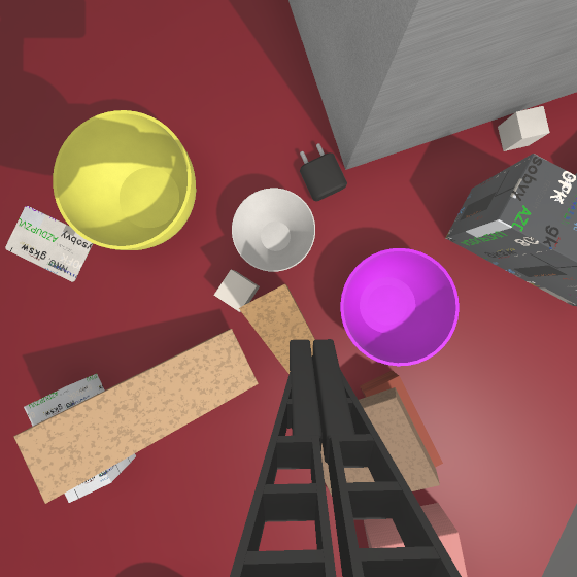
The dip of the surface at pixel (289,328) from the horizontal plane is 45 degrees.
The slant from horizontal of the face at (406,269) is 50 degrees.
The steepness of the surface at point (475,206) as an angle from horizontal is 90 degrees.
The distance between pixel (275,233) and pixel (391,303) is 14.5 centimeters.
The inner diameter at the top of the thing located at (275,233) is 7.9 centimeters.
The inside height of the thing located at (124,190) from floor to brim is 5.4 centimeters.
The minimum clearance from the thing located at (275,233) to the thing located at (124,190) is 4.1 centimeters.
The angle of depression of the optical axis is 89 degrees.
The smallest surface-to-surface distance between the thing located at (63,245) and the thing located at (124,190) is 3.1 centimeters.
